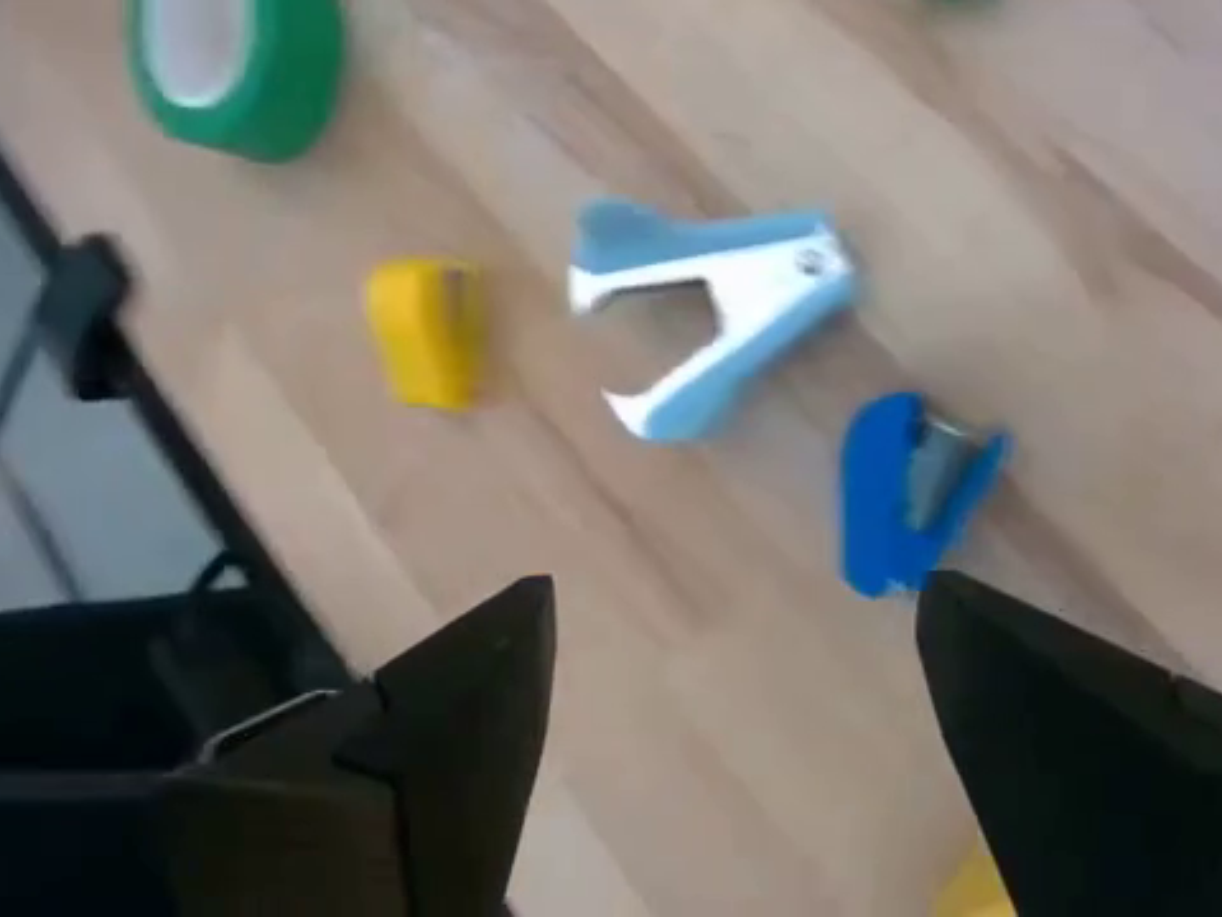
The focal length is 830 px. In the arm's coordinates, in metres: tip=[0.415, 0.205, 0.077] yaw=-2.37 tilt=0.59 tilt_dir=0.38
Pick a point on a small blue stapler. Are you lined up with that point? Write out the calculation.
Small blue stapler: pixel (912, 485)
Where the gripper would land: (866, 526)
Offset right in the image ≈ 0.008 m
Offset up in the image ≈ 0.008 m
Image right, in the arm's axes = (cos(yaw), sin(yaw)) = (cos(-2.37), sin(-2.37)) = (-0.717, -0.697)
Image up, in the arm's axes = (-sin(yaw), cos(yaw)) = (0.697, -0.717)
Move = offset right × image right + offset up × image up = 0.008 × (-0.717, -0.697) + 0.008 × (0.697, -0.717) = (0.000, -0.011) m
New position = tip + move = (0.415, 0.205) + (0.000, -0.011) = (0.415, 0.194) m
Length of the move = √(0.000² + (-0.011)²) = 0.011 m
Lined up (within 0.02 m)? 0.011 < 0.02, so yes
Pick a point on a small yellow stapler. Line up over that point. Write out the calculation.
Small yellow stapler: pixel (426, 327)
Where the gripper would land: (866, 526)
Offset right in the image ≈ -0.109 m
Offset up in the image ≈ 0.038 m
Image right, in the arm's axes = (cos(yaw), sin(yaw)) = (cos(-2.37), sin(-2.37)) = (-0.717, -0.697)
Image up, in the arm's axes = (-sin(yaw), cos(yaw)) = (0.697, -0.717)
Move = offset right × image right + offset up × image up = -0.109 × (-0.717, -0.697) + 0.038 × (0.697, -0.717) = (0.105, 0.049) m
New position = tip + move = (0.415, 0.205) + (0.105, 0.049) = (0.520, 0.254) m
Length of the move = √(0.105² + 0.049²) = 0.116 m
Lined up before moving (within 0.02 m)? 0.116 ≥ 0.02, so no
